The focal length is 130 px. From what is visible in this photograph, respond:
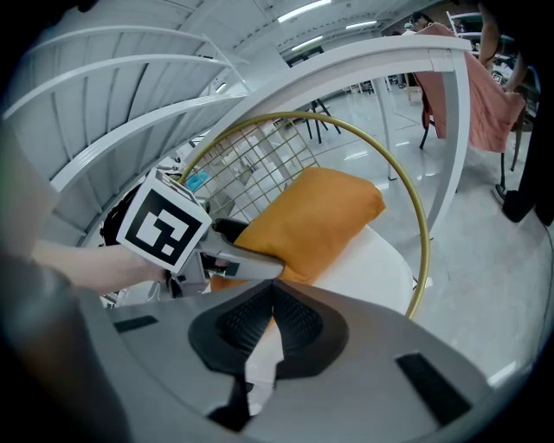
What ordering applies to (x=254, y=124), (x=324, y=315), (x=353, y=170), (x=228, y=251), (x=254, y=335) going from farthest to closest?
(x=353, y=170), (x=254, y=124), (x=228, y=251), (x=254, y=335), (x=324, y=315)

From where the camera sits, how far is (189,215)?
95 mm

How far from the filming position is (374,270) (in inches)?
6.80

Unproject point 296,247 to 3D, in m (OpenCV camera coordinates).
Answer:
(0.026, 0.039, 0.166)

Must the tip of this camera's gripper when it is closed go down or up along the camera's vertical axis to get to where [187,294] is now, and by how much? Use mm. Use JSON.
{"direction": "down", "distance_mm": 42}

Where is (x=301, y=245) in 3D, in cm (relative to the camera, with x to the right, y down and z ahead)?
(3.3, 3.6, 16.6)

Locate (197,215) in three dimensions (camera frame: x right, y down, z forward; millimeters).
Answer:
(-66, -2, 99)

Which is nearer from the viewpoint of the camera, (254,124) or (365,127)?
(254,124)

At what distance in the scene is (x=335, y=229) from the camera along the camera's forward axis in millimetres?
164

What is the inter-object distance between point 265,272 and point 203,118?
49.94 inches

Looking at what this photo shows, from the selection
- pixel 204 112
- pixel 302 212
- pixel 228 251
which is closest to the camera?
pixel 228 251

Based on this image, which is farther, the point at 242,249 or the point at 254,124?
the point at 254,124

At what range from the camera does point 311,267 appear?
17.6cm

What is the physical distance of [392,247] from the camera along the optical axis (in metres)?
0.174

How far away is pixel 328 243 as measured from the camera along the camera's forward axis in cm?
17.0

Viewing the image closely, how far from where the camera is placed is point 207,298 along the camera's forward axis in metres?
0.070

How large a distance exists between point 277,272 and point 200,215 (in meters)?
0.112

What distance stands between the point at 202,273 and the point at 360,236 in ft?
0.840

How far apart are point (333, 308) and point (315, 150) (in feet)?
6.372

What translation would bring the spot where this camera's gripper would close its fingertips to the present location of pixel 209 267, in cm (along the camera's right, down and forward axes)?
(-6.8, 0.3, 2.7)

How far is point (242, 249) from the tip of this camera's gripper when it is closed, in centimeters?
5.4

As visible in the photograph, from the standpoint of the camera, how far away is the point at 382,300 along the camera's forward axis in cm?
14.0

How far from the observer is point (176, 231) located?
3.62 inches

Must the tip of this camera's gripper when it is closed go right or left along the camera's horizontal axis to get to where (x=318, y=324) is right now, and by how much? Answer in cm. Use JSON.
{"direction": "right", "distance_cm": 2.9}

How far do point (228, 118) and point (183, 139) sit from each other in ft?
3.730

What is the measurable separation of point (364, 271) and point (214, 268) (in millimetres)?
222

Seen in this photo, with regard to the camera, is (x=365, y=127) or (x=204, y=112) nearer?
(x=204, y=112)
